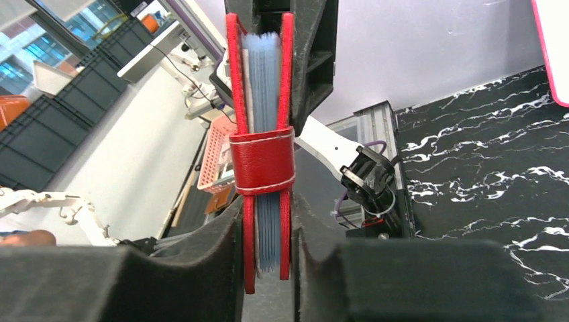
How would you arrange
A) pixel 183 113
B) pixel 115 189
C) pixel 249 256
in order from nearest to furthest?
pixel 249 256 < pixel 115 189 < pixel 183 113

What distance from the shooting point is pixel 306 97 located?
0.18 m

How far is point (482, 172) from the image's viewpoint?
514 mm

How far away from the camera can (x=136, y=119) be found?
7.821 ft

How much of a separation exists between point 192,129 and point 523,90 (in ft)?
8.85

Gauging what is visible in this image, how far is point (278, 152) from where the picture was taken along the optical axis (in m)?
0.10

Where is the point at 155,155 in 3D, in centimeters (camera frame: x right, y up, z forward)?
(-108.9, 6.8, 243.4)

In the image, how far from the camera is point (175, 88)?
9.332ft

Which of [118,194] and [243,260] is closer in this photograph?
[243,260]

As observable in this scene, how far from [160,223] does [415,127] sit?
2.17 meters

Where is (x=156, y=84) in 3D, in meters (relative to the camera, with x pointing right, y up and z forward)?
(-1.190, 0.736, 2.668)

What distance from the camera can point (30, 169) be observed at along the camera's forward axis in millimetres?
1685

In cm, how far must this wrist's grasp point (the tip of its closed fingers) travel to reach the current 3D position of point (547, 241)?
46.4

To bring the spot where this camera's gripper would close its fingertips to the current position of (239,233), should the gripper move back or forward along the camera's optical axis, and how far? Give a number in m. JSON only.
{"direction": "back", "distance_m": 0.040}

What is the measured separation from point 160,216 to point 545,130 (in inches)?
93.86

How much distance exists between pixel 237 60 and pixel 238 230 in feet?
0.20

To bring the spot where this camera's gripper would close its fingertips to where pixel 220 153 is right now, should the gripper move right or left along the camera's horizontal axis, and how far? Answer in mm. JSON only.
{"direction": "left", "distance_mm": 210}

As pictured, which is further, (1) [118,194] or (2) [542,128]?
(1) [118,194]

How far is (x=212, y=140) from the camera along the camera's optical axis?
1.00 meters

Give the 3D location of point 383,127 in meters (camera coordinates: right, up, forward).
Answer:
(0.244, 0.090, 0.722)

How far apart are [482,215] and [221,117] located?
83.5 centimetres

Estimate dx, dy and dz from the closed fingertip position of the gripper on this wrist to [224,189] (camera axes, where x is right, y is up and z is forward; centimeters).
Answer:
(-17.3, -5.8, 71.9)

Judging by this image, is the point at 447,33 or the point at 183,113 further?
the point at 183,113

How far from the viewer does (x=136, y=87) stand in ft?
8.13

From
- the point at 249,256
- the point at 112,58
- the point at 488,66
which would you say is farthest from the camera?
the point at 112,58

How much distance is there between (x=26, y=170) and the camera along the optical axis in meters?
1.67

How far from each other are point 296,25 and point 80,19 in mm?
3172
